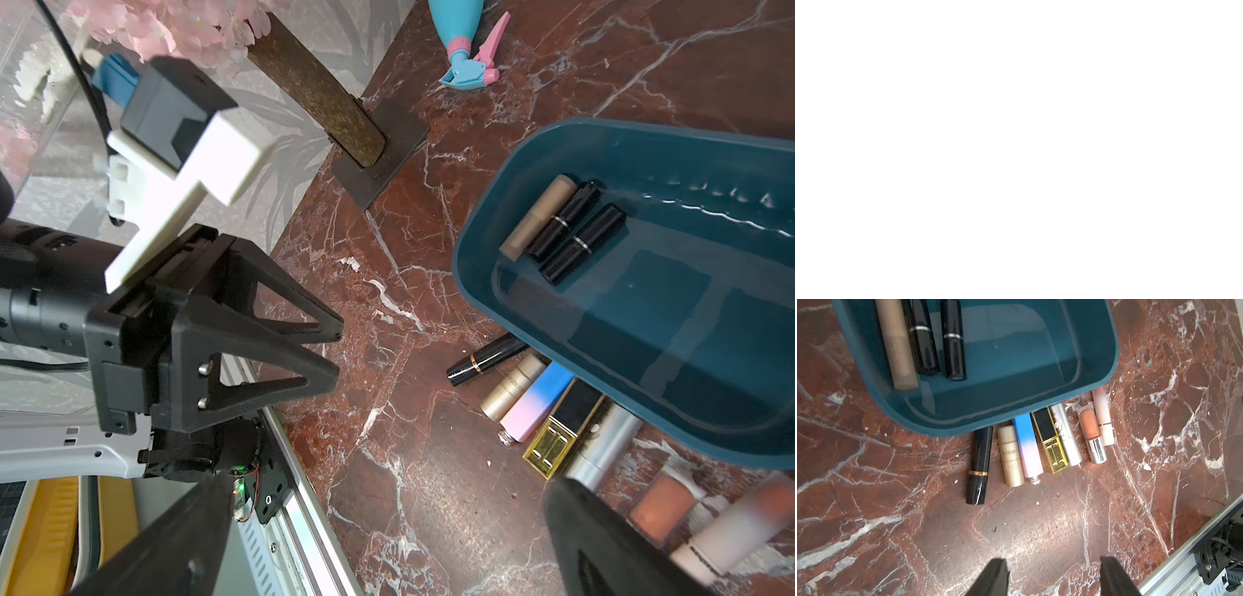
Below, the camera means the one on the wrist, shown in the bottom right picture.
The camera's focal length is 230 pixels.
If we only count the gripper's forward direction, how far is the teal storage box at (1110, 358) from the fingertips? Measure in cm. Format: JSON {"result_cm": 22.1}
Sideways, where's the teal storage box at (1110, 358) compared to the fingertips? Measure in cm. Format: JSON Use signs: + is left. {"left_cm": -6.9}
